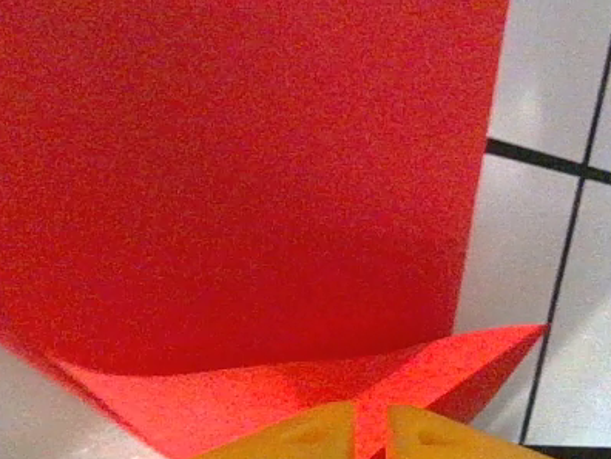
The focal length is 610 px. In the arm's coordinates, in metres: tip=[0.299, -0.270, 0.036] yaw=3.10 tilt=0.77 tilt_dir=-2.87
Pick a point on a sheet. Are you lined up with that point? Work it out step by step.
Sheet: pixel (241, 99)
Going straight down, the gripper lands at: (269, 369)
Gap right in the picture ≈ -0.004 m
Gap up in the picture ≈ 0.050 m
Picture right, in the arm's axes = (cos(yaw), sin(yaw)) = (cos(3.10), sin(3.10)) = (-0.999, 0.042)
Picture up, in the arm's axes = (-sin(yaw), cos(yaw)) = (-0.042, -0.999)
Move = gap right · picture right + gap up · picture up = -0.004 · (-0.999, 0.042) + 0.050 · (-0.042, -0.999) = (0.002, -0.050) m
Goal = tip + move = (0.299, -0.270) + (0.002, -0.050) = (0.301, -0.320) m
Distance to move = √(0.002² + (-0.050)²) = 0.050 m
Lined up (within 0.02 m)? 0.050 ≥ 0.02, so no
